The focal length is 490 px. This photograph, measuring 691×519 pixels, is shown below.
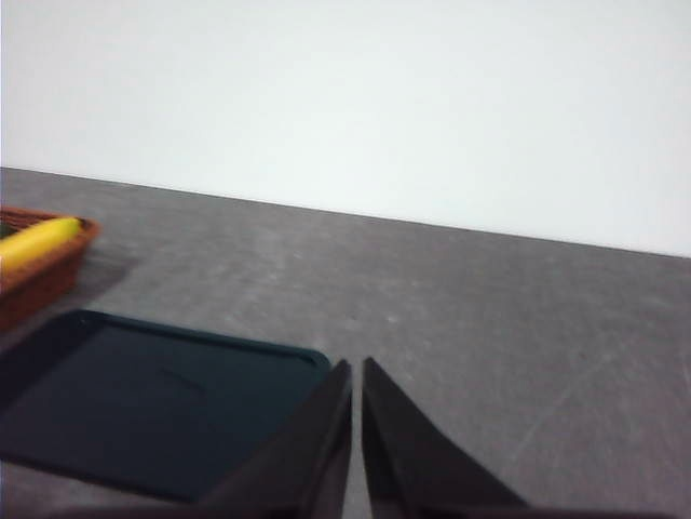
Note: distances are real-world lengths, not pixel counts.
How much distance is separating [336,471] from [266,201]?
727 millimetres

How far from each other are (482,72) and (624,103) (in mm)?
188

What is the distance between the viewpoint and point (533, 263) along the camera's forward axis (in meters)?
0.66

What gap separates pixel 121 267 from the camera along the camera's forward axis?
1.874ft

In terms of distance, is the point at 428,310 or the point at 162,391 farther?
the point at 428,310

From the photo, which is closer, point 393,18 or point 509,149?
point 393,18

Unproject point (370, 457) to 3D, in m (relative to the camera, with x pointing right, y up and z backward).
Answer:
(0.004, -0.042, -0.103)

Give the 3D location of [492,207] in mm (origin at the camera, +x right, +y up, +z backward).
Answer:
(207, 76, -727)

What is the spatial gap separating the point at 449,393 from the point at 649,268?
41.7cm

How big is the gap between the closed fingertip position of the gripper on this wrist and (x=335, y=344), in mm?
349

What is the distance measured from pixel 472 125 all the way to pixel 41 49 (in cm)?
66.9

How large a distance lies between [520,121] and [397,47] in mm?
196

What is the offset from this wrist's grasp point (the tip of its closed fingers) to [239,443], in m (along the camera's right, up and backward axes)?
(-0.083, -0.103, -0.226)

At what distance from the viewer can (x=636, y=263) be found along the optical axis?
677 mm

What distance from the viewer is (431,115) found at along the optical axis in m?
0.69

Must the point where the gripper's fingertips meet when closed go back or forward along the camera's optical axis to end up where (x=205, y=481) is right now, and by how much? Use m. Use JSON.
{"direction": "forward", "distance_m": 0.196}

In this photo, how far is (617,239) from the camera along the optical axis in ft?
2.34

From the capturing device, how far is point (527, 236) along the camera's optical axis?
737mm

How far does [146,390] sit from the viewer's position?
1.282 ft

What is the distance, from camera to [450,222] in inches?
29.51

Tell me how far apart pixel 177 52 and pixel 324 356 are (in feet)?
1.75

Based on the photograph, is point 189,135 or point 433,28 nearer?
point 433,28

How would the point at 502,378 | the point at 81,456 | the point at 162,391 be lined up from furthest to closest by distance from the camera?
the point at 502,378
the point at 162,391
the point at 81,456

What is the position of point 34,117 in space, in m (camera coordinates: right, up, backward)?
(-0.529, 0.233, -0.807)

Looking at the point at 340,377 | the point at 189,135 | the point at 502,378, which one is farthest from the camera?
the point at 189,135

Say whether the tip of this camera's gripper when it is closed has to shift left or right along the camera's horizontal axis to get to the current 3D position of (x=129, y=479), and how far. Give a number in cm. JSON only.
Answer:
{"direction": "left", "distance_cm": 14.6}

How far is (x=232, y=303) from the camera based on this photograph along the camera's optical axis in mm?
520
